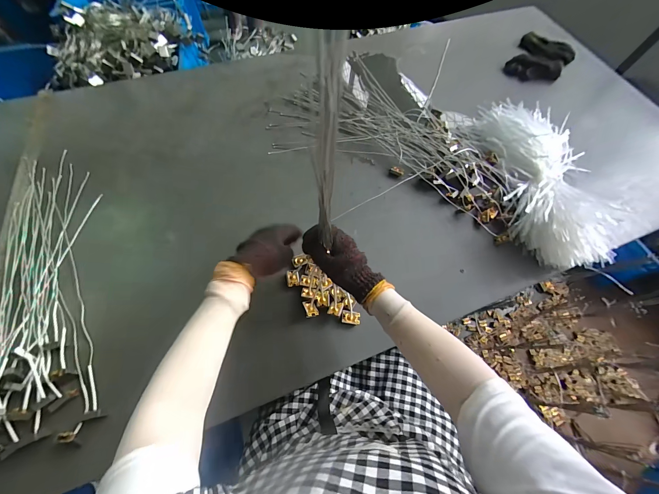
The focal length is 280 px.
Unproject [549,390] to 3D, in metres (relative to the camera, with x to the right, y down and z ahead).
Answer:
(1.051, 0.684, 1.334)

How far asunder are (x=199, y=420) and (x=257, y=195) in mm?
535

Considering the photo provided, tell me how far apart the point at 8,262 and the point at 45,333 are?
0.206 m

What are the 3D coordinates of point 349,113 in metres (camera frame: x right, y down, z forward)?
(0.061, -0.406, 0.848)

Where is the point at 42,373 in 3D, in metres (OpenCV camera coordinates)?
(-0.512, 0.226, 0.498)

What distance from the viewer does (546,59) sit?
986mm

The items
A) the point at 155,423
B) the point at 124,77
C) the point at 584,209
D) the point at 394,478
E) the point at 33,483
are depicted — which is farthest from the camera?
the point at 124,77

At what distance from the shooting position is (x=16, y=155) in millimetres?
740

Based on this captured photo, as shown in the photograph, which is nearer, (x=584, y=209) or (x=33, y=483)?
(x=33, y=483)

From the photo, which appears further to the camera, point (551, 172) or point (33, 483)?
point (551, 172)

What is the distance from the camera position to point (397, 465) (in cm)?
25.8

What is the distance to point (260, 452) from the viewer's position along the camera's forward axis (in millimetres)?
496

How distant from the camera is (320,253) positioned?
17.74 inches

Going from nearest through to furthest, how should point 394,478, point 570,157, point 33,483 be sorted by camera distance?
point 394,478
point 33,483
point 570,157

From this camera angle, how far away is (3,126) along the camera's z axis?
786mm

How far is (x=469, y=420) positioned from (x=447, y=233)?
47.6cm

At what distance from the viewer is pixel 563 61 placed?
971 mm

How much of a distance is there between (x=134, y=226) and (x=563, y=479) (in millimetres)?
823

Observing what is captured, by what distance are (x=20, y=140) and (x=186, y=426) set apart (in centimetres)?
95.9

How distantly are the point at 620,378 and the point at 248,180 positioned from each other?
1995 millimetres

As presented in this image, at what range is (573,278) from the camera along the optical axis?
4.617 feet

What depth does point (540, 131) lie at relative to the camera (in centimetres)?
75.6

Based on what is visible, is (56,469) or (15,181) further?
(15,181)
